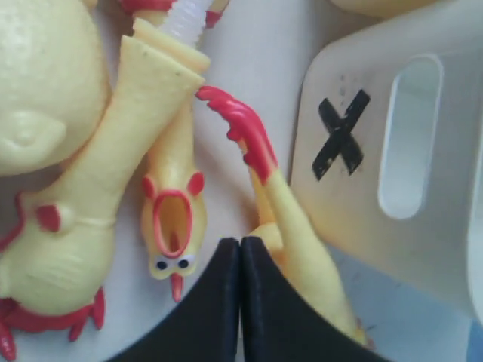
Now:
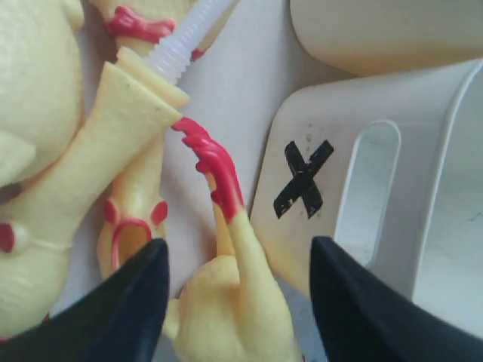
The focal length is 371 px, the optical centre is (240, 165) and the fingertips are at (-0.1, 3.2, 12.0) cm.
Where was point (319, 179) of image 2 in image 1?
[357, 132]
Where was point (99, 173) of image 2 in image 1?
[130, 146]
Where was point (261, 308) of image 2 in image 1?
[305, 265]
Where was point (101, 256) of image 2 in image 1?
[145, 231]
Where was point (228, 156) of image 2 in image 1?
[256, 115]
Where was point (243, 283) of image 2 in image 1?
[286, 244]
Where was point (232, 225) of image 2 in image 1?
[268, 185]
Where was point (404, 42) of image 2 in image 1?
out of view
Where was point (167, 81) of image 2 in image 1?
[185, 44]
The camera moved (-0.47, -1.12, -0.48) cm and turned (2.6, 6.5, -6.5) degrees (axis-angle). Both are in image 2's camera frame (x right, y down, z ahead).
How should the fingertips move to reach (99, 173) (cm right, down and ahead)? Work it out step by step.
Match in image 1: (130, 146)
Lens distortion: small
With the camera's turn undone = (130, 146) rotated by (-2.6, -6.5, 6.5) degrees = (85, 147)
Parallax in y = 147 - 173 = -26 px
Pixels from centre = 147 - 165 = -18 px
Depth = (focal length × move down - pixels from centre × move ahead) / parallax = (371 × (-1.12) - (-18) × (-0.48)) / (-26) = (-415.52 - 8.64) / (-26) = -424.16 / (-26) = 16.3 cm
Right of the camera = (x - centre x) × depth / focal length = (99 - 240) × 16.3 / 371 = -6.2 cm
Down from the camera = (y - centre y) × depth / focal length = (173 - 165) × 16.3 / 371 = 0.4 cm
From the fingertips = (right, down, depth) - fingertips = (-6.2, 0.4, 16.3) - (-0.1, 3.2, 12.0) = (-6.1, -2.8, 4.3) cm
If I closed now, would that point be between the fingertips? no
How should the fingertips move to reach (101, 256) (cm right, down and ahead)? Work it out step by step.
Match in image 1: (145, 231)
Lens distortion: small
With the camera's turn undone = (145, 231) rotated by (-2.6, -6.5, 6.5) degrees = (89, 237)
Parallax in y = 237 - 256 = -19 px
Pixels from centre = 237 - 165 = 72 px
Depth = (focal length × move down - pixels from centre × move ahead) / parallax = (371 × (-1.12) - 72 × (-0.48)) / (-19) = (-415.52 - (-34.56)) / (-19) = -380.96 / (-19) = 20.1 cm
Right of the camera = (x - centre x) × depth / focal length = (101 - 240) × 20.1 / 371 = -7.5 cm
Down from the camera = (y - centre y) × depth / focal length = (256 - 165) × 20.1 / 371 = 4.9 cm
From the fingertips = (right, down, depth) - fingertips = (-7.5, 4.9, 20.1) - (-0.1, 3.2, 12.0) = (-7.4, 1.7, 8.1) cm
If I closed now, would that point be between the fingertips? no
